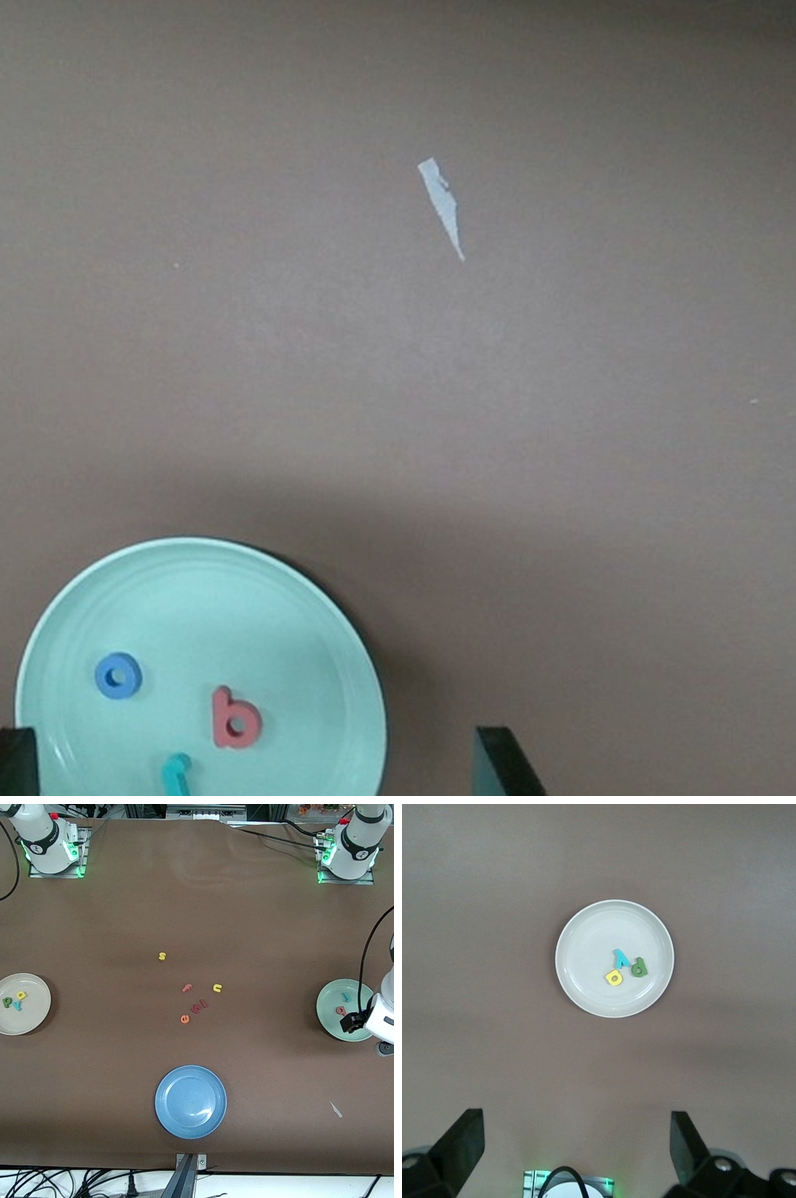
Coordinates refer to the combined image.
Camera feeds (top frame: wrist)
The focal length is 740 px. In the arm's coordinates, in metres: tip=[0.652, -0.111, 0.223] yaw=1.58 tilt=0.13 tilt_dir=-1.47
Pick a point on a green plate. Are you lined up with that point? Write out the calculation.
Green plate: at (258, 606)
Where the gripper would land: (340, 538)
Offset right in the image ≈ -0.043 m
Offset up in the image ≈ -0.037 m
Image right, in the arm's axes = (cos(yaw), sin(yaw)) = (cos(1.58), sin(1.58)) = (-0.009, 1.000)
Image up, in the arm's axes = (-sin(yaw), cos(yaw)) = (-1.000, -0.009)
Move = offset right · image right + offset up · image up = -0.043 · (-0.009, 1.000) + (-0.037) · (-1.000, -0.009) = (0.037, -0.043) m
New position = tip + move = (0.652, -0.111) + (0.037, -0.043) = (0.689, -0.154) m
Length of the move = √(0.037² + (-0.043)²) = 0.057 m
Lined up (within 0.02 m)? 0.057 ≥ 0.02, so no
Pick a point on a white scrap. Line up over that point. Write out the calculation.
White scrap: at (443, 202)
Where the gripper would land: (340, 538)
Offset right in the image ≈ 0.055 m
Offset up in the image ≈ 0.171 m
Image right, in the arm's axes = (cos(yaw), sin(yaw)) = (cos(1.58), sin(1.58)) = (-0.009, 1.000)
Image up, in the arm's axes = (-sin(yaw), cos(yaw)) = (-1.000, -0.009)
Move = offset right · image right + offset up · image up = 0.055 · (-0.009, 1.000) + 0.171 · (-1.000, -0.009) = (-0.171, 0.053) m
New position = tip + move = (0.652, -0.111) + (-0.171, 0.053) = (0.481, -0.058) m
Length of the move = √((-0.171)² + 0.053²) = 0.179 m
Lined up already (within 0.02 m)? 0.179 ≥ 0.02, so no
